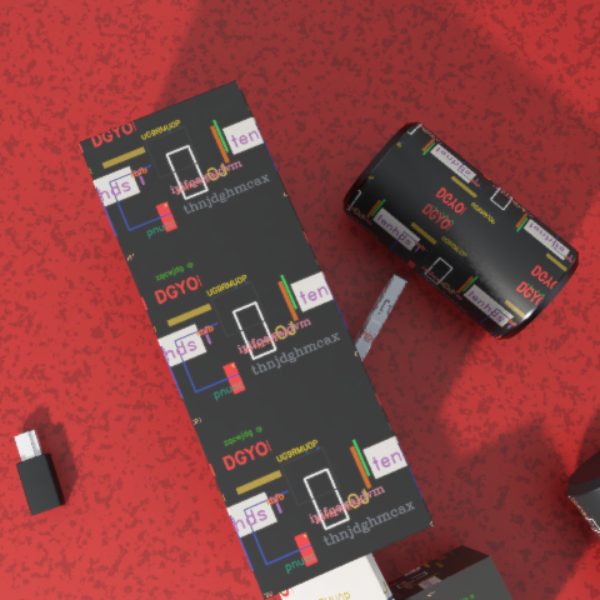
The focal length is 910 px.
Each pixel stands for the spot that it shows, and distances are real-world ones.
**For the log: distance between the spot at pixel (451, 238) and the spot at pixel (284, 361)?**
Approx. 137 mm

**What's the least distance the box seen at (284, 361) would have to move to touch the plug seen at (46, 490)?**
Approx. 86 mm

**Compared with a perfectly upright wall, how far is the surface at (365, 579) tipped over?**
Approx. 37°

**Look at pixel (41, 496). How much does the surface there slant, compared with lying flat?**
Approx. 0°

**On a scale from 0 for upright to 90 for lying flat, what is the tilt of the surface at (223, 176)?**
Approx. 90°

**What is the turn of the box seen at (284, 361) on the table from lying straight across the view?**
Approx. 67°

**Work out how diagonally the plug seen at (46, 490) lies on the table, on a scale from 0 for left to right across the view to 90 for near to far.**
Approx. 70°

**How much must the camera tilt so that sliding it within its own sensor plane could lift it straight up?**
Approx. 79°

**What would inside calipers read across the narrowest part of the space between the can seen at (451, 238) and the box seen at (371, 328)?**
Approx. 8 mm

